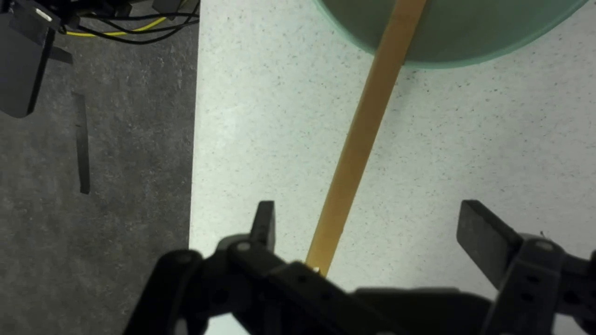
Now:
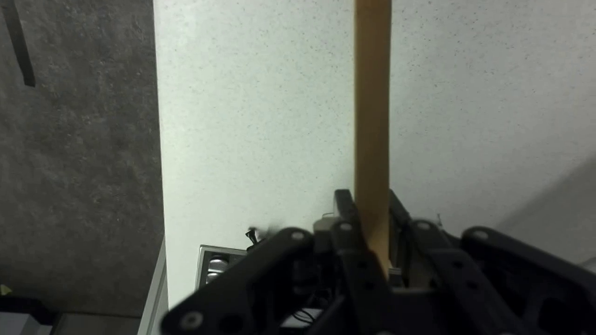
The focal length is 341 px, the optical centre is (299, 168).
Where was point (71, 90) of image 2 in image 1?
[119, 197]
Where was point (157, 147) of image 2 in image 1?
hidden
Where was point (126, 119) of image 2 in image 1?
[165, 225]
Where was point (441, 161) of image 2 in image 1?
hidden
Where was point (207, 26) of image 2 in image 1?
[247, 128]
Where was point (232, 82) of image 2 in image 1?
[270, 186]
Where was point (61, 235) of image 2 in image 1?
out of view
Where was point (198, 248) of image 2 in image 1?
out of view
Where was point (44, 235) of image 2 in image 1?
out of view
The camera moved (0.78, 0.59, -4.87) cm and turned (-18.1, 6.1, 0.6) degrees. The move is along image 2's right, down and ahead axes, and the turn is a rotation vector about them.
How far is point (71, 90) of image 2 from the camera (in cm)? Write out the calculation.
Match in image 1: (119, 197)
Lens distortion: small
Corrected for the turn = (119, 197) rotated by (18.1, -6.1, -0.6) degrees = (64, 88)
Disparity in x = 64 - 71 = -7 px, too small to triangulate
Depth ~ 152.1 cm
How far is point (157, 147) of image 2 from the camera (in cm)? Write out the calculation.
Match in image 1: hidden, so can't triangulate
Depth ~ 182.7 cm
